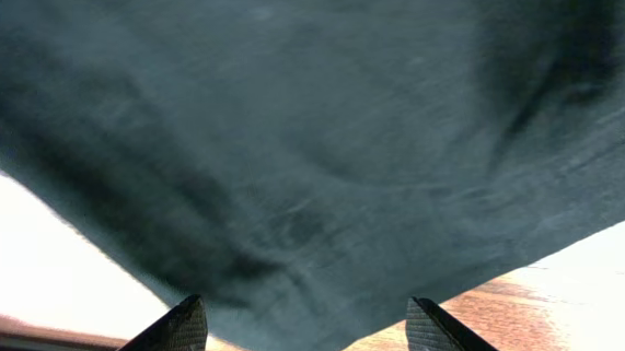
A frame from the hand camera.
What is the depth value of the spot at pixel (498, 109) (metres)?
It's roughly 0.111 metres from the lens.
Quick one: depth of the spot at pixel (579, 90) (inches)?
Roughly 4.2 inches from the viewpoint.
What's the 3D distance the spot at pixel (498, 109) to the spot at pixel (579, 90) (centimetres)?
Looks like 2.3 centimetres.
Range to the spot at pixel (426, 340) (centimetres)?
Approximately 8.0 centimetres.
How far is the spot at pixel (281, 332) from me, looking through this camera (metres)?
Around 0.173 metres.
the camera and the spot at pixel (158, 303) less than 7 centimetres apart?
No
